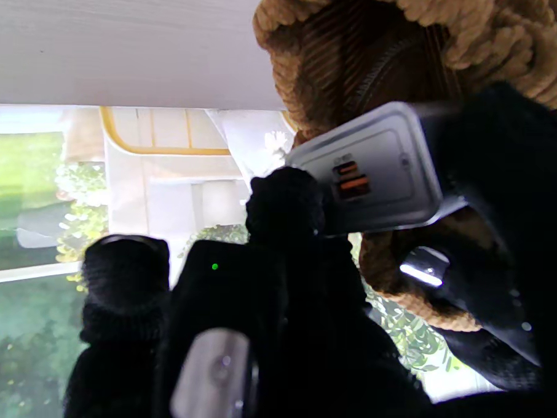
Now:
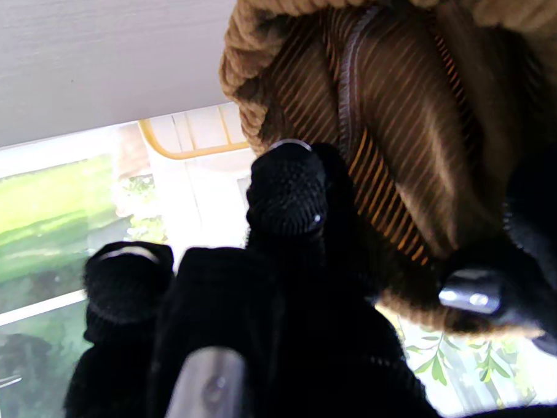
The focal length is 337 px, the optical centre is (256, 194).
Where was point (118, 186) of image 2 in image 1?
[64, 168]
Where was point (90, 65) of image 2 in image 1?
[65, 40]
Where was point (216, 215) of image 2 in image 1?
[165, 215]
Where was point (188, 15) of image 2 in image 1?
[176, 16]
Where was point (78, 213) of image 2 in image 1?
[13, 189]
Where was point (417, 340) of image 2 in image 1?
hidden
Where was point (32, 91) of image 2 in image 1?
out of view
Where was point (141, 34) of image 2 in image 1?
[126, 23]
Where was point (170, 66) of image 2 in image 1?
[147, 61]
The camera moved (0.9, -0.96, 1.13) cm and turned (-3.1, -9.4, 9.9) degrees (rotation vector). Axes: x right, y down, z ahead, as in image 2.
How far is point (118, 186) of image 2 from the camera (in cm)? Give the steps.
Match in image 1: (64, 168)
Lens distortion: small
Corrected for the turn = (64, 168) rotated by (3.1, 9.4, -9.9) degrees = (128, 179)
Disparity in x = 128 - 118 = 10 px
Pixels from centre = 128 - 256 = -128 px
Depth = (focal length * move right - pixels from centre * move ahead) / disparity = (337 * 0.9 - (-128) * 1.13) / 10 = (303.3 - (-144.64)) / 10 = 447.94 / 10 = 44.8 cm
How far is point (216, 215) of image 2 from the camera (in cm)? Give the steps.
Match in image 1: (165, 215)
Lens distortion: small
Corrected for the turn = (165, 215) rotated by (3.1, 9.4, -9.9) degrees = (225, 207)
Disparity in x = 225 - 216 = 9 px, too small to triangulate
Depth by eye: about 46.4 cm
